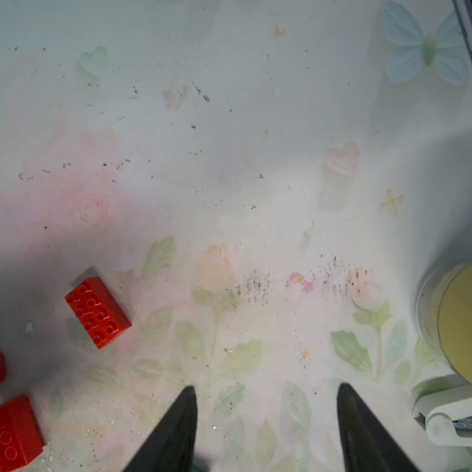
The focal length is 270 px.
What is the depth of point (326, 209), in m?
0.286
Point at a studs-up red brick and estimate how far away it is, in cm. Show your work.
Location: (93, 303)
Opposite edges: (79, 284), (115, 337)
Span in the image = sqrt((115 - 79)^2 + (337 - 284)^2) = 64 px
Physical span: about 6.5 cm
Distance = focal length * physical span / span in the image = 270 * 6.5 / 64 = 27.4 cm
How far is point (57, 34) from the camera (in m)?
0.310
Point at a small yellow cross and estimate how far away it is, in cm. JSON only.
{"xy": [391, 200], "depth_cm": 28.2}
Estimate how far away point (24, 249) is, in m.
0.307
